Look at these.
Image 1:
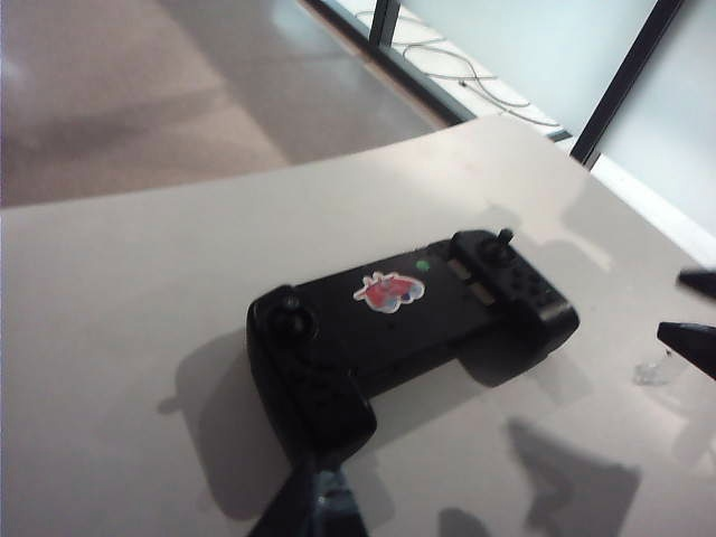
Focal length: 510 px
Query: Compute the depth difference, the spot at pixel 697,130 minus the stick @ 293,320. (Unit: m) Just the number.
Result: 0.95
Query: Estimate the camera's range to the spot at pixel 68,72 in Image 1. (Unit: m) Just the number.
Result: 1.71
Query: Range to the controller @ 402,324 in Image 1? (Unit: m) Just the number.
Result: 0.33
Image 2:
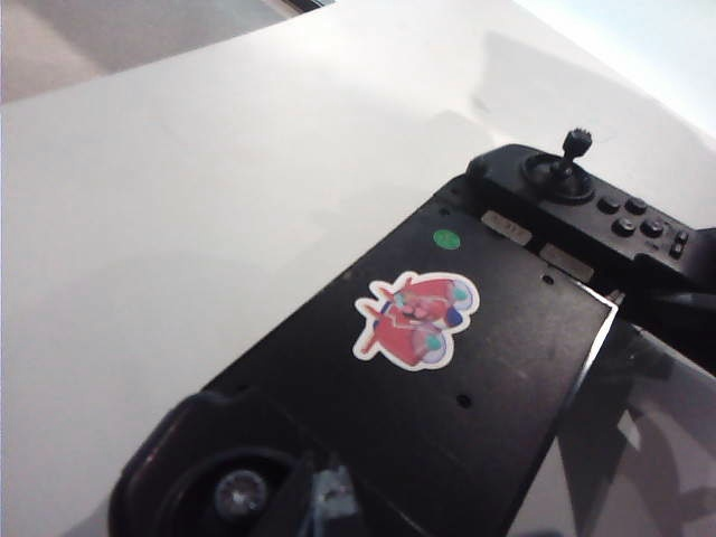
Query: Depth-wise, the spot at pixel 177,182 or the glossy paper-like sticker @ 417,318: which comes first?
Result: glossy paper-like sticker @ 417,318
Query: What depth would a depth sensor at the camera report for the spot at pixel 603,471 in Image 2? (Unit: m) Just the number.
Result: 0.18
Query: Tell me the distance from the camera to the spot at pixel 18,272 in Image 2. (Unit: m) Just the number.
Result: 0.16
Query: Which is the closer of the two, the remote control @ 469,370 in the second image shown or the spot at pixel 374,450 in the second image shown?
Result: spot at pixel 374,450 in the second image shown
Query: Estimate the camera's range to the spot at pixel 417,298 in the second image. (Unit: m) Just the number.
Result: 0.17
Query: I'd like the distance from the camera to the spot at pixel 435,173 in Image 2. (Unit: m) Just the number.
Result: 0.25
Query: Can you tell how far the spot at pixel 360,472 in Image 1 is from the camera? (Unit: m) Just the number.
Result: 0.29
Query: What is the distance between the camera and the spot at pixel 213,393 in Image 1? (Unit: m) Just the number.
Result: 0.30
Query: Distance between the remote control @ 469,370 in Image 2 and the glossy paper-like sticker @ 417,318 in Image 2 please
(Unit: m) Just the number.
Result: 0.02
